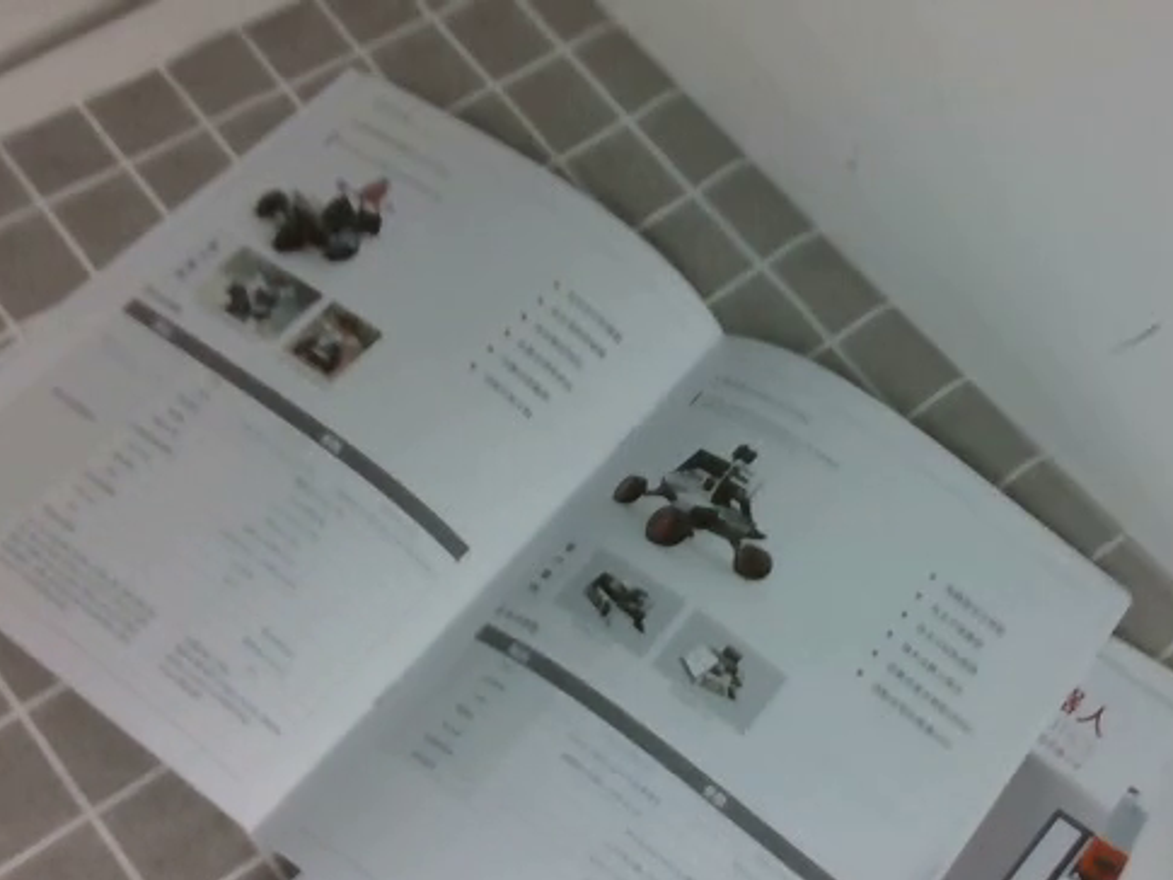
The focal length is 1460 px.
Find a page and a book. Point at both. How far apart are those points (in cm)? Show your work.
Page: pixel (240, 482), depth ≈ 55.8 cm
Book: pixel (622, 666), depth ≈ 54.7 cm
Offset in the image plane ≈ 16.1 cm
Depth offset = 55.8 − 54.7 = 1.1 cm
Distance = √(offset in the image plane² + depth offset²) = √(16.1² + 1.1²) = 16.1 cm
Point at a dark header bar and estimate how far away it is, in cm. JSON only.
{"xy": [165, 327], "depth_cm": 58.6}
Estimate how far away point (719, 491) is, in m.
0.580
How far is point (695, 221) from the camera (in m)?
0.640
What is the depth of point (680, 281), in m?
0.604
